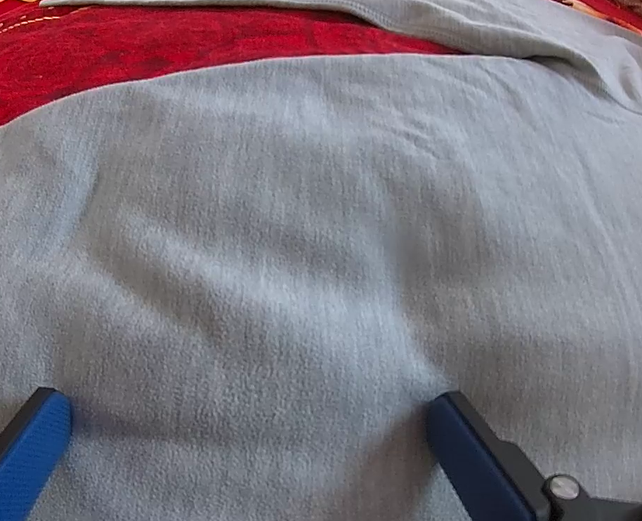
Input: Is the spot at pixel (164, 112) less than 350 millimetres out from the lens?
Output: Yes.
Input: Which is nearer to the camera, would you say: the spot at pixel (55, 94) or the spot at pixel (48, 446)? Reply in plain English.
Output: Looking at the spot at pixel (55, 94) and the spot at pixel (48, 446), what sits nearer the lens is the spot at pixel (48, 446).
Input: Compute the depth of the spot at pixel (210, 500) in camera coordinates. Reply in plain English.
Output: The camera is separated from the spot at pixel (210, 500) by 84 millimetres.
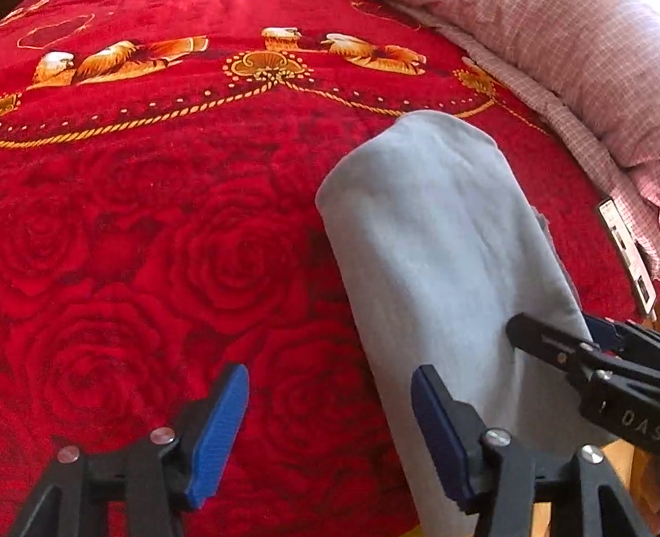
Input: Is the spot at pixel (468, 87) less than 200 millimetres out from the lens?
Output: No.
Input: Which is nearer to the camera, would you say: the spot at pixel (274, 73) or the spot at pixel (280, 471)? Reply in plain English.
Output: Looking at the spot at pixel (274, 73) and the spot at pixel (280, 471), what sits nearer the lens is the spot at pixel (280, 471).
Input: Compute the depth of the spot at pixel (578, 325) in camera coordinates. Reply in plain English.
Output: The camera is separated from the spot at pixel (578, 325) by 145 millimetres.
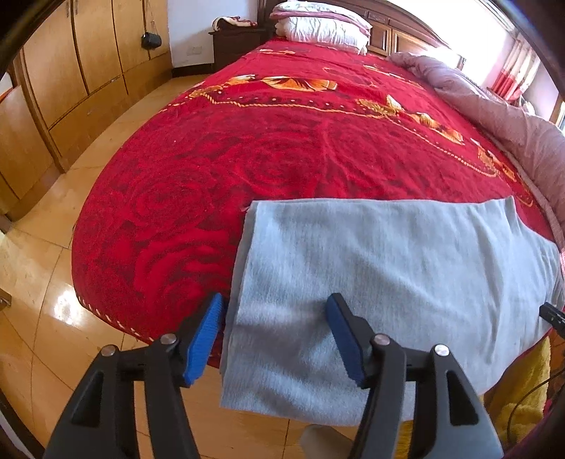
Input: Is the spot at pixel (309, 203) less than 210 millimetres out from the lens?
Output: Yes.
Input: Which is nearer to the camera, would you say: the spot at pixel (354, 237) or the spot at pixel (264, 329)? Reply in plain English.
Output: Looking at the spot at pixel (354, 237) and the spot at pixel (264, 329), what sits nearer the lens is the spot at pixel (264, 329).
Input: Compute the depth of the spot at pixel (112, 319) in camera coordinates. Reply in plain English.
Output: The camera is separated from the spot at pixel (112, 319) by 120 millimetres.
